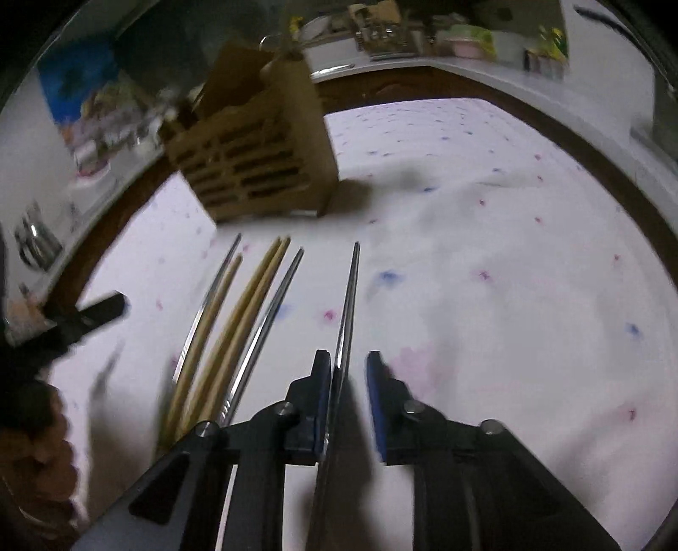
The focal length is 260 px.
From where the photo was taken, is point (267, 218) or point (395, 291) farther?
point (267, 218)

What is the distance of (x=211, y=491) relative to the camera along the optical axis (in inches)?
1.95

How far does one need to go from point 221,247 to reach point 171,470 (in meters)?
0.222

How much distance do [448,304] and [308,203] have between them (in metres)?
0.149

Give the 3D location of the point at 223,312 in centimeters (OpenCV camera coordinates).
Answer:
(-9.1, 1.6, 18.1)

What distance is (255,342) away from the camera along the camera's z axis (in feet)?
0.516

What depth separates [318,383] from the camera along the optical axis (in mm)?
96

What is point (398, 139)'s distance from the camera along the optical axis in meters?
0.293

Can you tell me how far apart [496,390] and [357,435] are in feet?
0.229

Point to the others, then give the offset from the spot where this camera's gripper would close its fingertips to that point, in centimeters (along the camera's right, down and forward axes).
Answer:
(237, 314), offset (-7.6, -2.0, 4.3)

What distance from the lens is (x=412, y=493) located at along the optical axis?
86 mm

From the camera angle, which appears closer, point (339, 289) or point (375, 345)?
point (375, 345)

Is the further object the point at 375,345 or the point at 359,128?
the point at 359,128

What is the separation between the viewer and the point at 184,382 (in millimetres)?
149

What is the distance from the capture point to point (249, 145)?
17.8 centimetres

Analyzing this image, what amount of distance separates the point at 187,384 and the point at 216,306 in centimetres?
6.5

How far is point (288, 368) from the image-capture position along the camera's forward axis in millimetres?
141

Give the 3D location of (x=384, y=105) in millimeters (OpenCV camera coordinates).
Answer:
(82, -381, 434)
